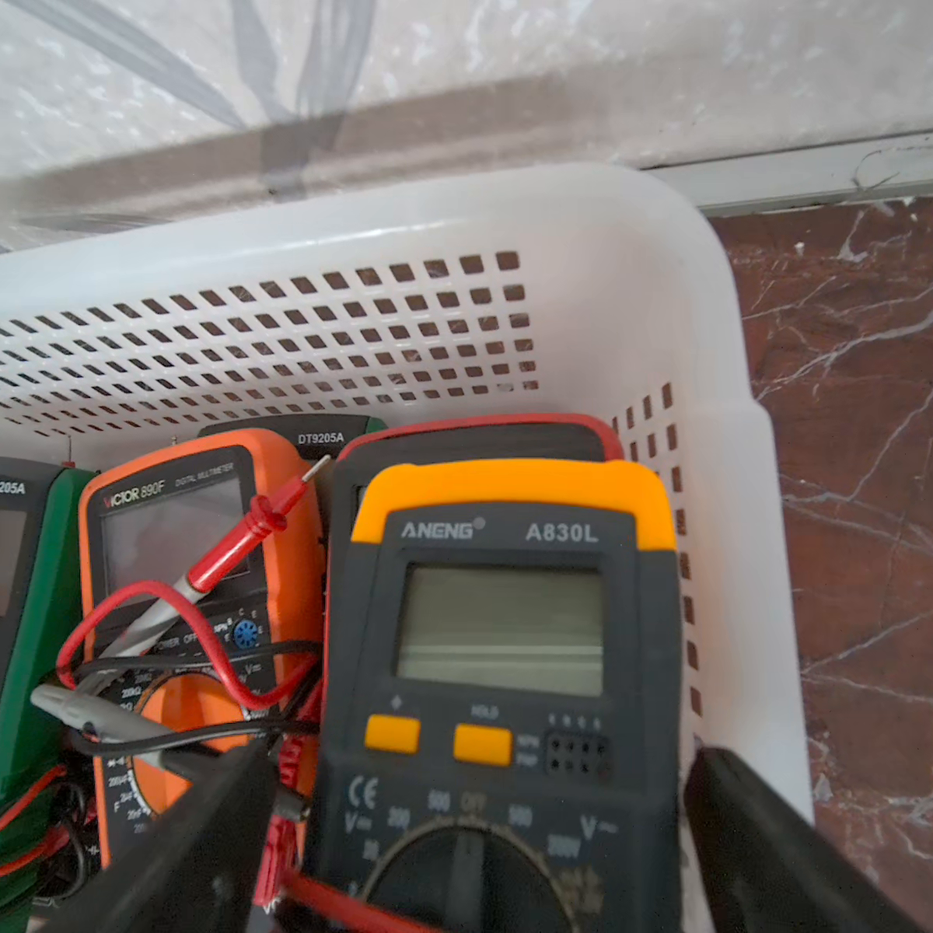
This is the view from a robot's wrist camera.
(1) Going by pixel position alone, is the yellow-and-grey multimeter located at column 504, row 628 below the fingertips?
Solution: nope
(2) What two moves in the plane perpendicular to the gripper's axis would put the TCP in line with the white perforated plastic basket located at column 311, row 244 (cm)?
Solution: left by 5 centimeters and up by 7 centimeters
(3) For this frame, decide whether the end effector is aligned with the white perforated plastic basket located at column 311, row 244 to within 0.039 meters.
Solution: nope
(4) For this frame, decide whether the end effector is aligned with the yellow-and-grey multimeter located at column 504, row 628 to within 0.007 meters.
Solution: nope
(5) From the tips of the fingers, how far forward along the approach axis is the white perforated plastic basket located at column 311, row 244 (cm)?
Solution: ~10 centimeters
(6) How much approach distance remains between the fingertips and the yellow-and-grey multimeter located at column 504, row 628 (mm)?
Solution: ~16 millimeters
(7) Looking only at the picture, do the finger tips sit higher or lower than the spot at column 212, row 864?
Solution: higher
